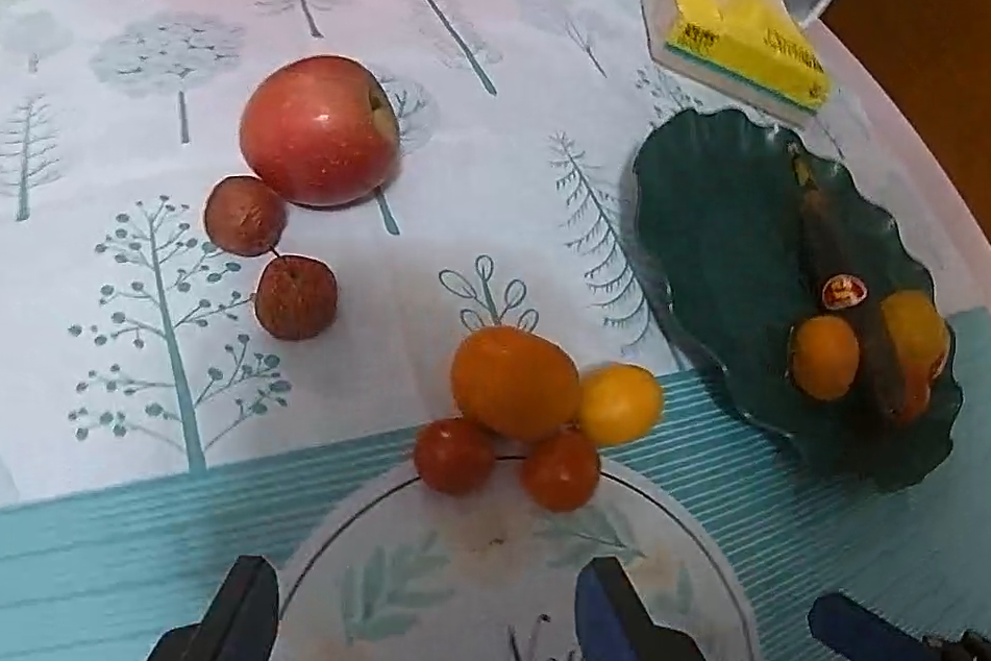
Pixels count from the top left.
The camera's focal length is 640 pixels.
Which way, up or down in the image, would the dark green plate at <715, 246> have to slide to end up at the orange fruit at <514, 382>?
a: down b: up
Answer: a
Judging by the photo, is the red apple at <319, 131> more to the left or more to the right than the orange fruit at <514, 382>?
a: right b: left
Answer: b
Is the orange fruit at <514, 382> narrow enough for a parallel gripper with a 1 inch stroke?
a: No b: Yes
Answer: a
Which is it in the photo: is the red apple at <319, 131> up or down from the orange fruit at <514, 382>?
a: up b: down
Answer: a
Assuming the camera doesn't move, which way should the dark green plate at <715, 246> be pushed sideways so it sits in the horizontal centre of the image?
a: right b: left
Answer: b
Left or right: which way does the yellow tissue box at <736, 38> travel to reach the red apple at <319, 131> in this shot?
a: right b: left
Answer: b
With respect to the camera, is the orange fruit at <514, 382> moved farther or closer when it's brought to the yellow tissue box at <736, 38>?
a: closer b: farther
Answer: b
